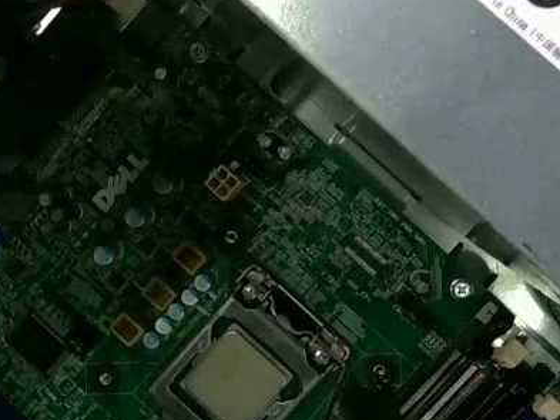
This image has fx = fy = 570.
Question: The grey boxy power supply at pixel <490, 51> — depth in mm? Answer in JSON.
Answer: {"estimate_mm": 66}

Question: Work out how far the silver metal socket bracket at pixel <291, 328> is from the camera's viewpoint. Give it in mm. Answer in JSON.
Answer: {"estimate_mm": 215}

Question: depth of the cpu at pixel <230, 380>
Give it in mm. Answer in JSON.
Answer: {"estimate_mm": 217}

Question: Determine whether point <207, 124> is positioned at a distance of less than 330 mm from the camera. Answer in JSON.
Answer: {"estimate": true}

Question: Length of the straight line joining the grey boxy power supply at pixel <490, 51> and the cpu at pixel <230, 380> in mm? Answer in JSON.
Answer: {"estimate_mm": 178}

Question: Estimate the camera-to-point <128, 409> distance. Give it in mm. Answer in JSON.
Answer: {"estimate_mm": 230}

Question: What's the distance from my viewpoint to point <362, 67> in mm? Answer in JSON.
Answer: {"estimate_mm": 68}

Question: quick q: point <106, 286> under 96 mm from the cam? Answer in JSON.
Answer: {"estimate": false}

